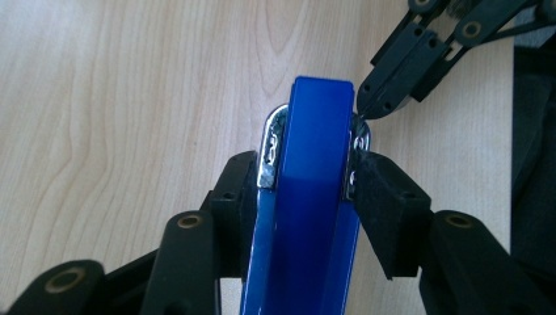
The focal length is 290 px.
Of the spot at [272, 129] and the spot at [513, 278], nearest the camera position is the spot at [513, 278].
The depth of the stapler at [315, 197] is 0.09 m.
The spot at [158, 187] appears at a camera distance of 0.17 m.
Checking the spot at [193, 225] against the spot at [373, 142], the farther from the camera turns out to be the spot at [373, 142].
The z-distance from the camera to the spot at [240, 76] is 0.17 m.
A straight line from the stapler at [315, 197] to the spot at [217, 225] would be 0.04 m long.
